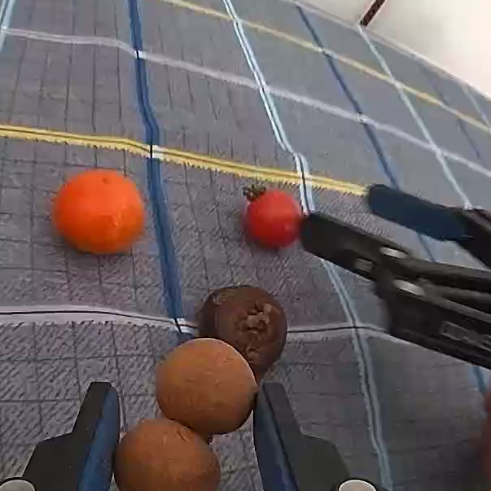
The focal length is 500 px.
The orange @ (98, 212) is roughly 4.1 cm across.
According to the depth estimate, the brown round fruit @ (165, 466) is 10.5 cm from the camera.
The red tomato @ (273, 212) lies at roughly 26.4 cm from the camera.
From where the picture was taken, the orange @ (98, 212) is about 21.1 cm away.
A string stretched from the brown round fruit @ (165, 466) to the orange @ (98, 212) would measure 13.0 cm.
